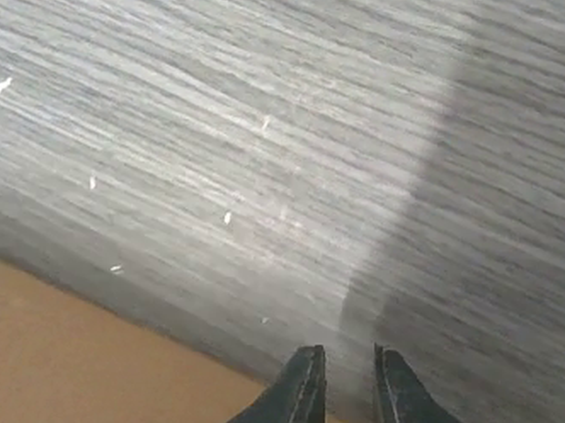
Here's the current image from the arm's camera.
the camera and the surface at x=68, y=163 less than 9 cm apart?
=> no
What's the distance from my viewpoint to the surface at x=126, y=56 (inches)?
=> 7 in
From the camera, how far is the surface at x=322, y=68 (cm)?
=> 15 cm
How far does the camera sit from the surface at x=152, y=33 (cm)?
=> 17 cm
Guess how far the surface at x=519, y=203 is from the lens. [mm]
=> 136 mm
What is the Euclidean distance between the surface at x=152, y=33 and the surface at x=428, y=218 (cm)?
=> 8 cm
